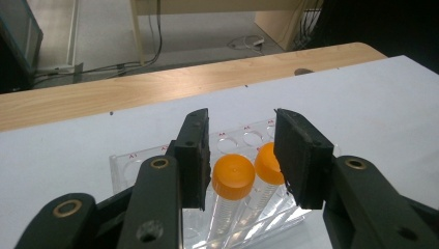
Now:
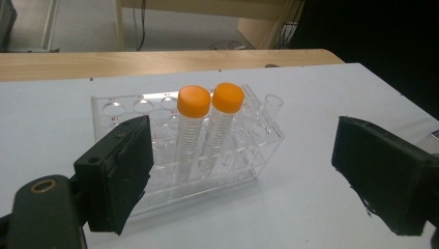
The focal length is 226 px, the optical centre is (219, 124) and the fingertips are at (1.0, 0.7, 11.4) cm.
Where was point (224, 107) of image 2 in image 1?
[268, 176]
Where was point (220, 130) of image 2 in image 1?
[264, 197]
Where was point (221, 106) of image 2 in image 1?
[265, 175]
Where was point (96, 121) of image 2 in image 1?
[116, 191]
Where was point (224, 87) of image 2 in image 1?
[267, 150]
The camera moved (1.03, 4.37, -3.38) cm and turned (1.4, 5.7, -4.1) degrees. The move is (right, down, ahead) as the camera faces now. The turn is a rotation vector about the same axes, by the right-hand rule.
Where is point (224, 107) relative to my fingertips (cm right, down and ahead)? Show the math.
In image 1: (268, 176)
Lens distortion: small
Without the rotation = (268, 176) rotated by (-1.4, -5.7, 4.1) degrees = (241, 184)
Shift in y = 184 - 107 = 77 px
Pixels from centre = 184 - 124 = 60 px
Depth = (focal length * move down - pixels from centre * move ahead) / shift = (226 * 4.37 - 60 * (-3.38)) / 77 = (987.62 - (-202.8)) / 77 = 1190.42 / 77 = 15.5 cm
Right of the camera = (x - centre x) * depth / focal length = (224 - 219) * 15.5 / 226 = 0.3 cm
Down from the camera = (y - centre y) * depth / focal length = (107 - 124) * 15.5 / 226 = -1.2 cm
From the fingertips = (right, down, depth) - fingertips = (0.3, -1.2, 15.5) - (1.0, 0.7, 11.4) = (-0.7, -1.9, 4.1) cm
Is that point where the fingertips would close? no
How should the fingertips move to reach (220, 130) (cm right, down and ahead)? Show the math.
In image 1: (264, 197)
Lens distortion: small
Without the rotation = (264, 197) rotated by (-1.4, -5.7, 4.1) degrees = (236, 204)
Shift in y = 204 - 130 = 74 px
Pixels from centre = 204 - 124 = 80 px
Depth = (focal length * move down - pixels from centre * move ahead) / shift = (226 * 4.37 - 80 * (-3.38)) / 74 = (987.62 - (-270.4)) / 74 = 1258.02 / 74 = 17.0 cm
Right of the camera = (x - centre x) * depth / focal length = (220 - 219) * 17.0 / 226 = 0.1 cm
Down from the camera = (y - centre y) * depth / focal length = (130 - 124) * 17.0 / 226 = 0.5 cm
From the fingertips = (right, down, depth) - fingertips = (0.1, 0.5, 17.0) - (1.0, 0.7, 11.4) = (-0.9, -0.2, 5.6) cm
Is that point where the fingertips would close? no
